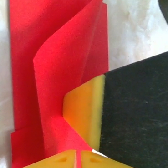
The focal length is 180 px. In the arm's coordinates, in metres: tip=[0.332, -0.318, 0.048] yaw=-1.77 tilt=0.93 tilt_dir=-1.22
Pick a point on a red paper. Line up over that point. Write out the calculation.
Red paper: at (49, 51)
Spot straight below the gripper: (79, 158)
Gap right in the image: about 0.004 m
Gap up in the image: about 0.060 m
Image right, in the arm's axes = (cos(yaw), sin(yaw)) = (cos(-1.77), sin(-1.77)) = (-0.198, -0.980)
Image up, in the arm's axes = (-sin(yaw), cos(yaw)) = (0.980, -0.198)
Move = gap right * image right + gap up * image up = 0.004 * (-0.198, -0.980) + 0.060 * (0.980, -0.198) = (0.058, -0.016) m
Goal = tip + move = (0.332, -0.318) + (0.058, -0.016) = (0.390, -0.334) m
Length of the move = sqrt(0.058^2 + (-0.016)^2) = 0.060 m
Lined up to begin with (within 0.02 m)? 0.060 >= 0.02, so no
